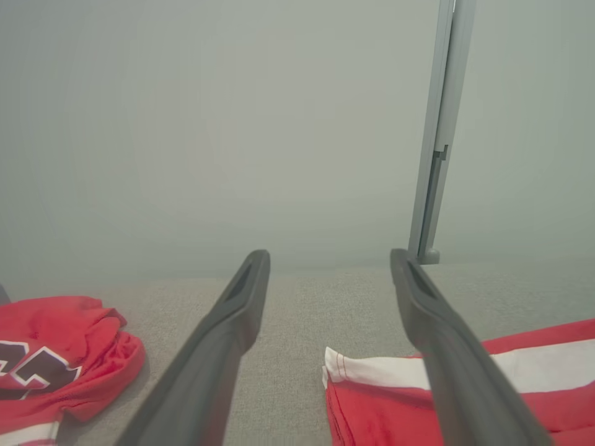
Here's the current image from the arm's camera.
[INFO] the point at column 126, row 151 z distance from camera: 25.0 in
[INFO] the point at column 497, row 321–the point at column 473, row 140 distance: 19.2 in
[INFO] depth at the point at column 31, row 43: 21.9 in
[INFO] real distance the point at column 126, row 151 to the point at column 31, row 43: 8.6 in
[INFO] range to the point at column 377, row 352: 11.1 in
